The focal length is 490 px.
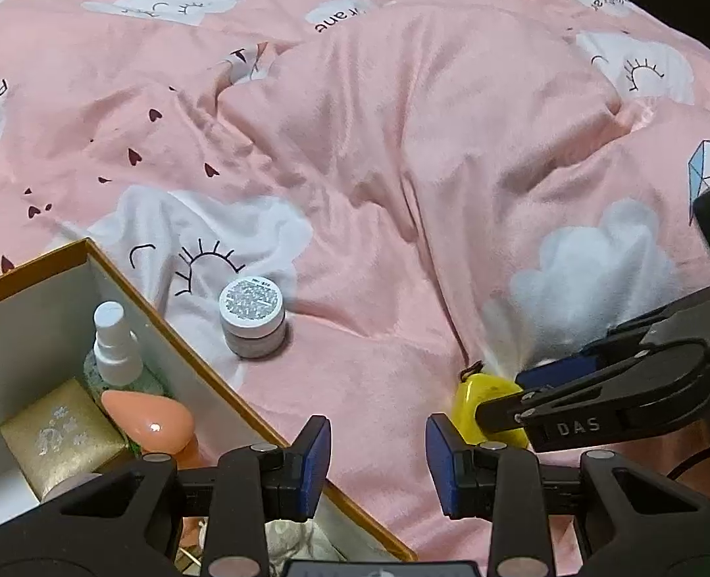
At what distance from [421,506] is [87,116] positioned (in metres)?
0.440

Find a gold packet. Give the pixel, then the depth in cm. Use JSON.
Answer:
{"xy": [62, 443], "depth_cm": 21.2}

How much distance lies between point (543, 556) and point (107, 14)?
0.648 m

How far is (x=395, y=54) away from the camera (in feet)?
1.139

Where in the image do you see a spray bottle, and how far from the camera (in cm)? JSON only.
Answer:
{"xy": [115, 345], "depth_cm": 19.4}

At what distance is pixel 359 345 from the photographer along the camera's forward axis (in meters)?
0.295

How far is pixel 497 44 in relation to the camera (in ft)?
1.096

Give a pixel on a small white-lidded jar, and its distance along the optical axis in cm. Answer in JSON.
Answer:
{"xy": [253, 318], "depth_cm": 28.5}

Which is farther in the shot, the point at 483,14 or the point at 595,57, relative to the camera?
the point at 595,57

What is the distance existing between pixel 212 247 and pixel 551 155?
0.230m

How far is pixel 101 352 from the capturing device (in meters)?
0.196

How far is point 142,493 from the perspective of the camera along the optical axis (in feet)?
0.256

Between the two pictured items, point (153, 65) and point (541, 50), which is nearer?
point (541, 50)

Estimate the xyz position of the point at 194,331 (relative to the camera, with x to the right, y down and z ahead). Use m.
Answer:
(-0.104, 0.027, 0.304)

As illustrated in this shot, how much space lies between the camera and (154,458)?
9.3cm

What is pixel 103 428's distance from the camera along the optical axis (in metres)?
0.225

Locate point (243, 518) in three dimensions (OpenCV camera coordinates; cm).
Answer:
(-1.9, 3.9, 7.5)

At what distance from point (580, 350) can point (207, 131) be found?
0.307 meters

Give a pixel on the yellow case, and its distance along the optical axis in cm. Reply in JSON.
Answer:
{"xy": [477, 407], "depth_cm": 26.1}

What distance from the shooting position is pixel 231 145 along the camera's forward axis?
1.173 ft

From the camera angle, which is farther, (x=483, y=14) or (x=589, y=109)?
(x=483, y=14)
